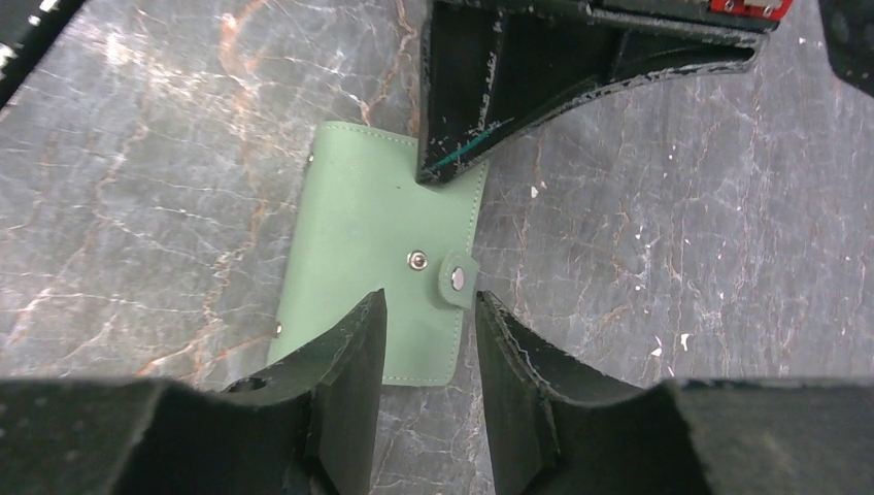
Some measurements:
[request] Is the sage-green card holder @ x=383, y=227 leftward or rightward of the gripper?
[reply] left
[request] With 4 inches more along my pointing direction, would I still be short of the sage-green card holder? Reply YES or NO.
[reply] NO
